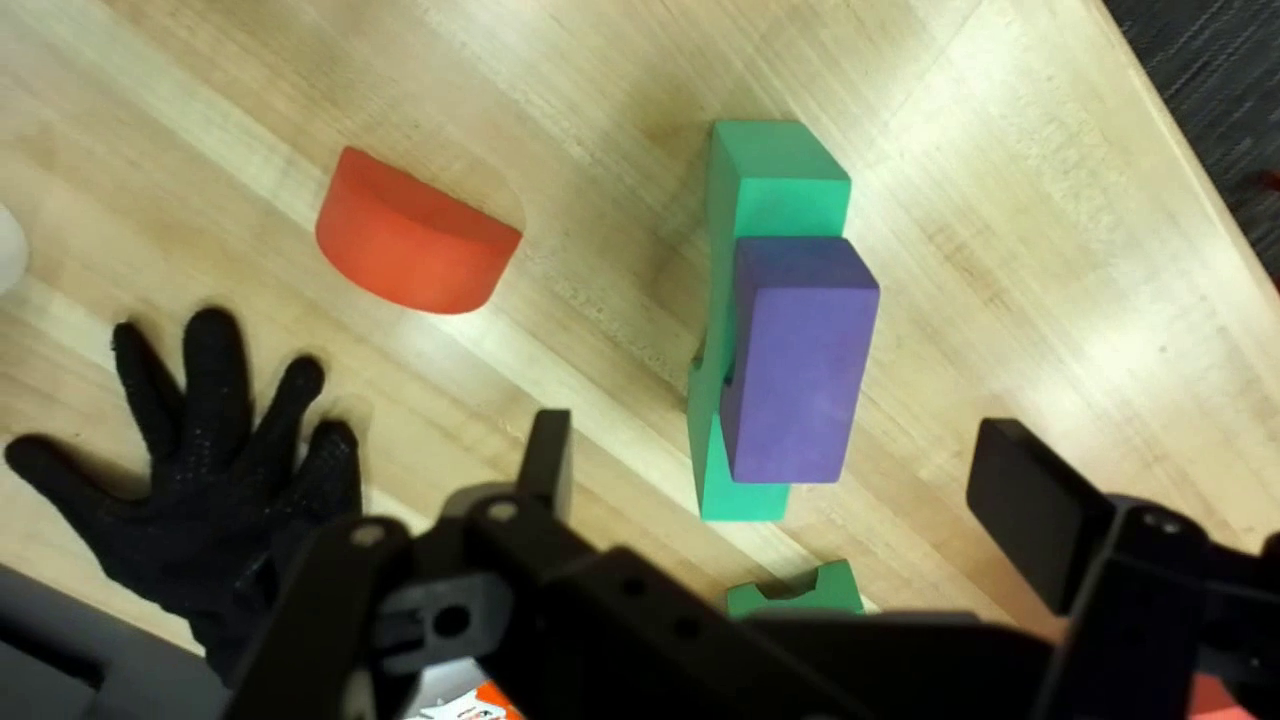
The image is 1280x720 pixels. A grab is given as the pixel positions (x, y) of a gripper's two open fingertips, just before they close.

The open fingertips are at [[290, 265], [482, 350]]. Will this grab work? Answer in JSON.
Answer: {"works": false, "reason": "misses"}

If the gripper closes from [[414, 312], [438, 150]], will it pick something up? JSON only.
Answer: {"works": true}

